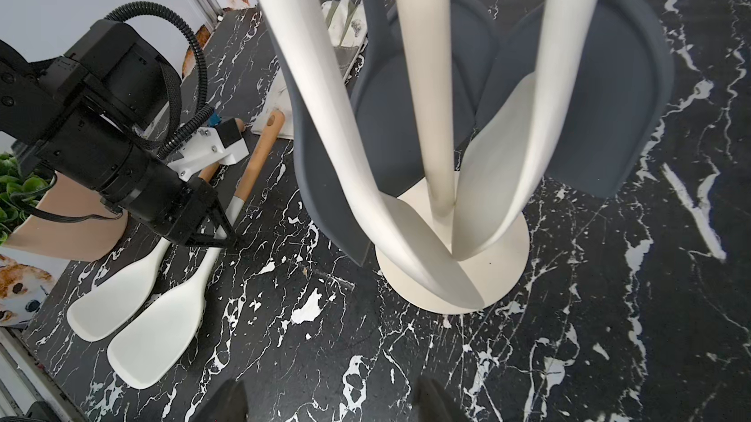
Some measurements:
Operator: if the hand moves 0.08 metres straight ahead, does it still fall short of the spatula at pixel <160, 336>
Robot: yes
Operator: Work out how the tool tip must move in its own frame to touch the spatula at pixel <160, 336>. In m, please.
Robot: left by 0.198 metres, down by 0.177 metres, forward by 0.191 metres
